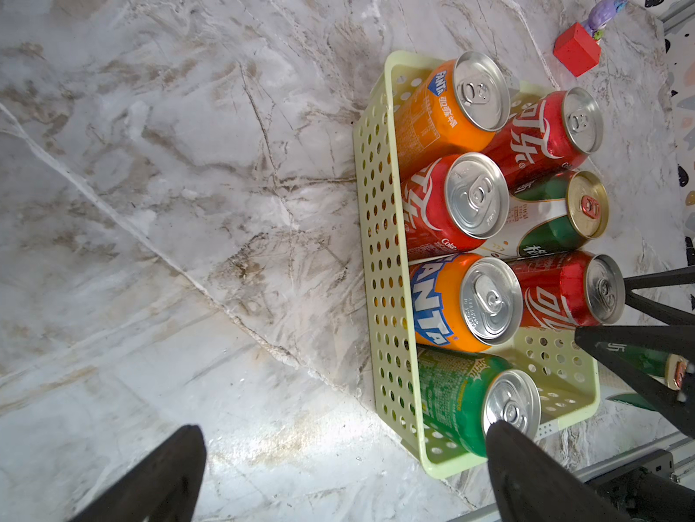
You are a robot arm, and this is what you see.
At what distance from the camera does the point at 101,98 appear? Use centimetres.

21.9 centimetres

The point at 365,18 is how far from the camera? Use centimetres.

32.0 centimetres

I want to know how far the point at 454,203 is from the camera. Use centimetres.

19.0 centimetres

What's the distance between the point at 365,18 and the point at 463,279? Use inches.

11.4 inches

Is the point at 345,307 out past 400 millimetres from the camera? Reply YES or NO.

NO

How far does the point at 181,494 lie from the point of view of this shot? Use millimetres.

79 millimetres

